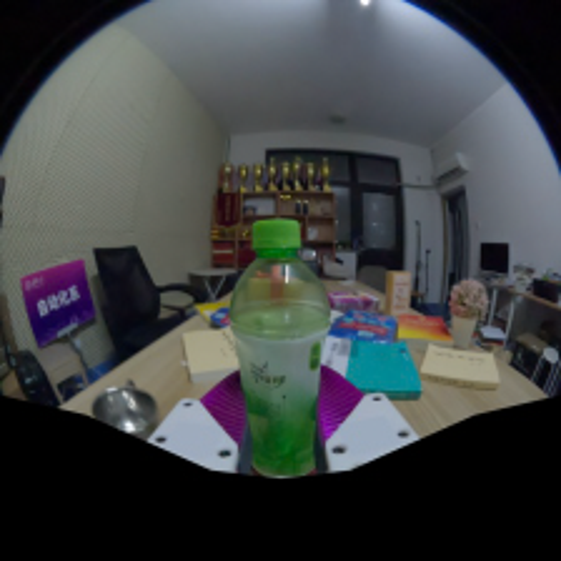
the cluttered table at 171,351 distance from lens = 41 cm
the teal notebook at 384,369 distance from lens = 32 cm
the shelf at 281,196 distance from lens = 309 cm
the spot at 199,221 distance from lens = 275 cm
